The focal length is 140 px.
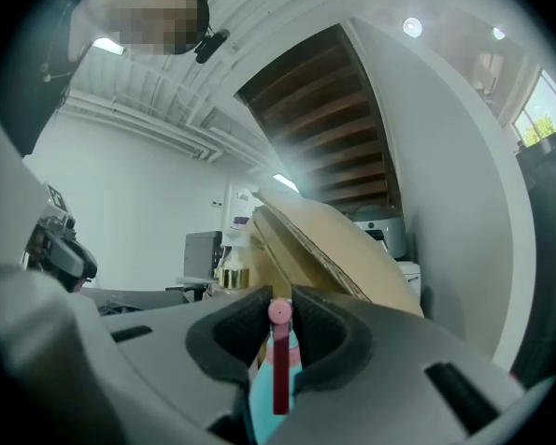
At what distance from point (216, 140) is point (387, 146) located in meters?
2.26

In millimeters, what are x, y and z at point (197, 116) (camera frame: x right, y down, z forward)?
(-1045, -1347, 1411)

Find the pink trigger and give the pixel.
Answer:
(280, 355)

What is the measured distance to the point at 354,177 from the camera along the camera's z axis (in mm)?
1541

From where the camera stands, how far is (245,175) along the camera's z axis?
2.88 meters

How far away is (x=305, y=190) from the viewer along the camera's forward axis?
6.886ft

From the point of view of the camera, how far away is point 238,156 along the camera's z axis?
2307 mm

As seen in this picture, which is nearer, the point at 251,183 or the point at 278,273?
the point at 278,273

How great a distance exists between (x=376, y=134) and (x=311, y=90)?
797 mm

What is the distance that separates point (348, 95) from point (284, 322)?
1.73 meters

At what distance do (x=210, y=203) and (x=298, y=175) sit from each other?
1.56 metres

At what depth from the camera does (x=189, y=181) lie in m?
2.07

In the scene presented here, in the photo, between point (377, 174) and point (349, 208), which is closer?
point (377, 174)

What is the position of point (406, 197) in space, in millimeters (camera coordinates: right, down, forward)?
(1397, -260, 1186)

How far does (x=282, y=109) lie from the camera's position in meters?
1.27

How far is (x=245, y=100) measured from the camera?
1.28 m

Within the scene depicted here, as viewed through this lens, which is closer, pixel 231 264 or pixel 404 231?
pixel 231 264

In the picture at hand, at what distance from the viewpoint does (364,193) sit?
5.316 feet
